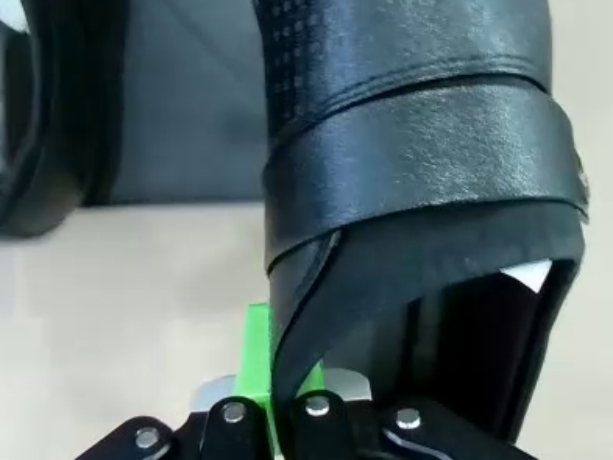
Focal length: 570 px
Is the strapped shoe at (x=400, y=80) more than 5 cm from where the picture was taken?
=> Yes
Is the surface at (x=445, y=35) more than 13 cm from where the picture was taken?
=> No
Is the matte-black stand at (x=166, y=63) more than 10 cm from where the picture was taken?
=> Yes
